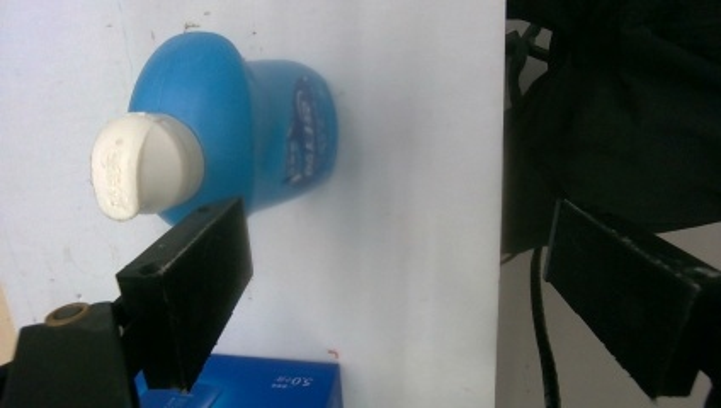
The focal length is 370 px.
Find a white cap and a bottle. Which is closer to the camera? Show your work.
White cap: pixel (147, 150), depth ≈ 11.4 cm
Bottle: pixel (223, 133), depth ≈ 13.7 cm
Compare the depths: 11.4 < 13.7
Closer: white cap
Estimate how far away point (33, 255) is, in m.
0.374
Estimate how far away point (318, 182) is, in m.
0.294
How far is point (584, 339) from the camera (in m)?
1.034
